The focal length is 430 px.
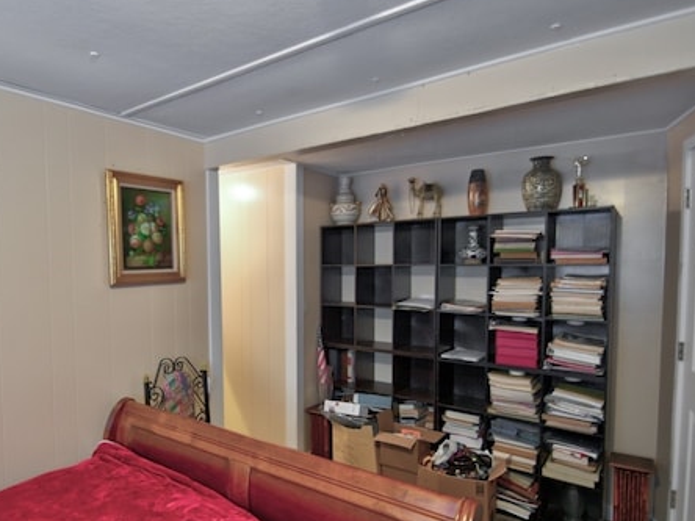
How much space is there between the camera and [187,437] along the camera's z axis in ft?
6.00

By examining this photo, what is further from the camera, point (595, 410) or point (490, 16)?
point (595, 410)

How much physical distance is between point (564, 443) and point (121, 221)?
294 cm

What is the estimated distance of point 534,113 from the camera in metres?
2.45

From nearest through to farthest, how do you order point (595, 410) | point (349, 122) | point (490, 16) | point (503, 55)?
point (490, 16) → point (503, 55) → point (349, 122) → point (595, 410)

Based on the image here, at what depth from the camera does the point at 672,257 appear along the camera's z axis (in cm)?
265

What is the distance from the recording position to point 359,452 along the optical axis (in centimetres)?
299

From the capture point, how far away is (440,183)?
342 cm

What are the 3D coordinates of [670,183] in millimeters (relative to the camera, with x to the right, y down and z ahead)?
(1833, -430, 2735)

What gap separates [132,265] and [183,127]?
87 cm

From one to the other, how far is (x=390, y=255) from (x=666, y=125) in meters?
1.85

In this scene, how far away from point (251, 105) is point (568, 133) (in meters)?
1.94

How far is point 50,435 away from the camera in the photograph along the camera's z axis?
1.91 meters

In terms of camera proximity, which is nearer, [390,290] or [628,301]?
[628,301]

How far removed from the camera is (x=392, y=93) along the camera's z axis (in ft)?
6.79

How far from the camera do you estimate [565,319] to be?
2.79 meters

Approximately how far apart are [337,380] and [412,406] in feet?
2.20

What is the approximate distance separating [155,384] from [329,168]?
6.80ft

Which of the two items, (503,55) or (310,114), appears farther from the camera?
(310,114)

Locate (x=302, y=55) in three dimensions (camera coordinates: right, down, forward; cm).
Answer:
(-18, -79, 172)

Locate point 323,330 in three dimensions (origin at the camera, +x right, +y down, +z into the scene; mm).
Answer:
(-220, 592, 3580)

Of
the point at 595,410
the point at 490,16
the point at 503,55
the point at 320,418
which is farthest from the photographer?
the point at 320,418

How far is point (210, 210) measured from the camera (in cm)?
277
